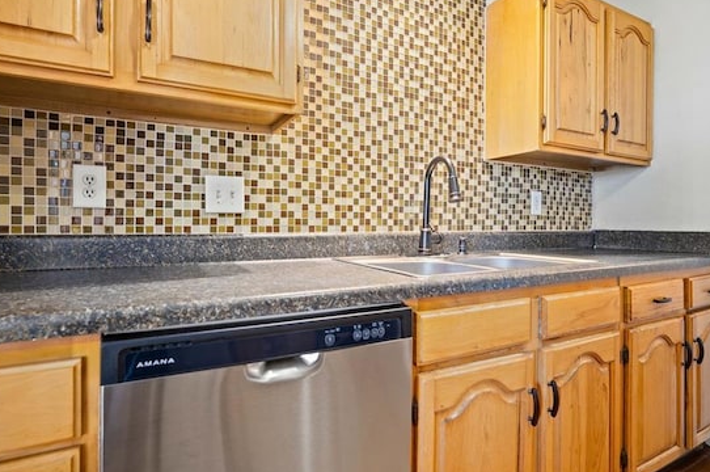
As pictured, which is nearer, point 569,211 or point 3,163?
point 3,163

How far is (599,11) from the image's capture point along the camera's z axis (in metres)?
1.98

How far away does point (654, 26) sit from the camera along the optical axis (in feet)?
7.36

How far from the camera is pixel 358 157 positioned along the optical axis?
1.67m

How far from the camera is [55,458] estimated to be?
0.67 metres

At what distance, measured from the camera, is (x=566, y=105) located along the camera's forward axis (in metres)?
1.87

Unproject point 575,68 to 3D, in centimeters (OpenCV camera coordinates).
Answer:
(97, -74, 190)

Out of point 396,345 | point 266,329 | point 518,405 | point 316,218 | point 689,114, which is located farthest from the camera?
point 689,114

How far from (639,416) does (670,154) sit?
1339 mm

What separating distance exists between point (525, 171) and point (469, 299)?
1.31 meters

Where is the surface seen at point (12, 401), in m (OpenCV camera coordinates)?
(-0.52, 0.25, 0.63)

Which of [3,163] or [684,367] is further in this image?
[684,367]

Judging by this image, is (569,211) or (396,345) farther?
(569,211)

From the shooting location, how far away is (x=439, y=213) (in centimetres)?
188

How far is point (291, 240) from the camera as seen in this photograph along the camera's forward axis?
1498mm

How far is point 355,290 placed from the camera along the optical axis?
0.94m

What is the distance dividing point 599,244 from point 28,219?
8.63 ft

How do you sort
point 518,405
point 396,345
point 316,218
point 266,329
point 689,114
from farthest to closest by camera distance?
point 689,114 → point 316,218 → point 518,405 → point 396,345 → point 266,329

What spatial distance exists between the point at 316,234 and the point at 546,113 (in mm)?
1105

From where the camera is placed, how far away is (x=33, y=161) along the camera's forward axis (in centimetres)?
113

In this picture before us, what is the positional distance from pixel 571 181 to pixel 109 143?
2258 mm

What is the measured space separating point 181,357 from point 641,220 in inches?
94.5

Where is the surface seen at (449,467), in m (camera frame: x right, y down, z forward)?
(0.24, 0.58, 1.11)
